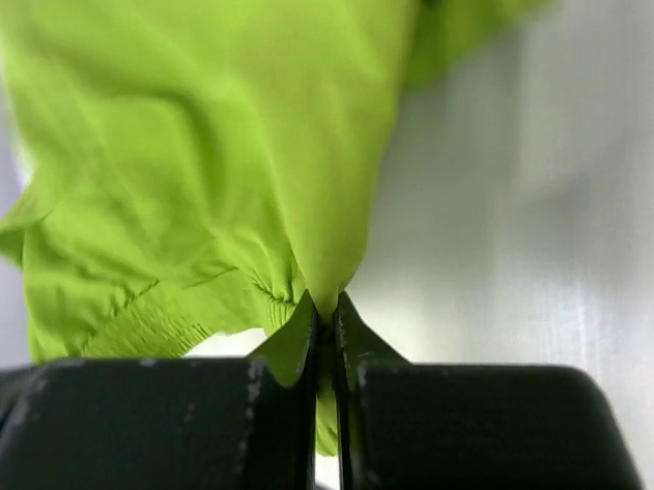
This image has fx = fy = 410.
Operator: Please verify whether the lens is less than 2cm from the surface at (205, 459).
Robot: no
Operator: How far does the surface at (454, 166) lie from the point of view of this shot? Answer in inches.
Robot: 8.4in
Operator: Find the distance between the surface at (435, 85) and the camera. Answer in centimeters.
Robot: 21.0cm
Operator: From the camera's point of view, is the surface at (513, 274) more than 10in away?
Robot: no
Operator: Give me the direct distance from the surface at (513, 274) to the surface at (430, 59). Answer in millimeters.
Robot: 116mm
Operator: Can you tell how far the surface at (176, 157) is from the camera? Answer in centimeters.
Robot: 25.2cm
